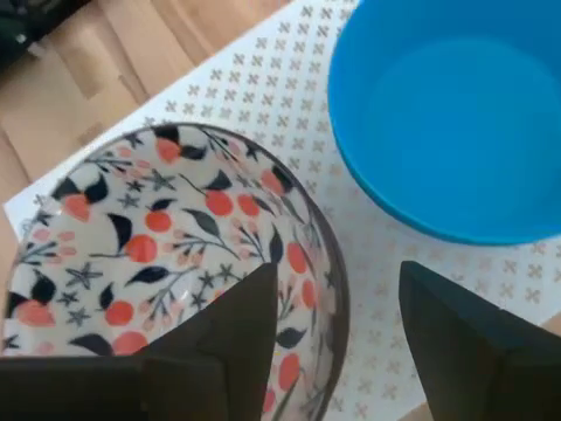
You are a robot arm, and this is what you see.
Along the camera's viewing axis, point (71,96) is 41.1 centimetres out.
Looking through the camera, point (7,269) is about 39.0 centimetres away.
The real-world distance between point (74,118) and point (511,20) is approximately 40.1 centimetres.
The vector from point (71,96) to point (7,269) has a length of 18.7 centimetres.
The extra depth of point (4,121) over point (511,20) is 27.4 centimetres.
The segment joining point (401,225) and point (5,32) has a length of 45.7 centimetres.
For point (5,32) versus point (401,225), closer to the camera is point (401,225).
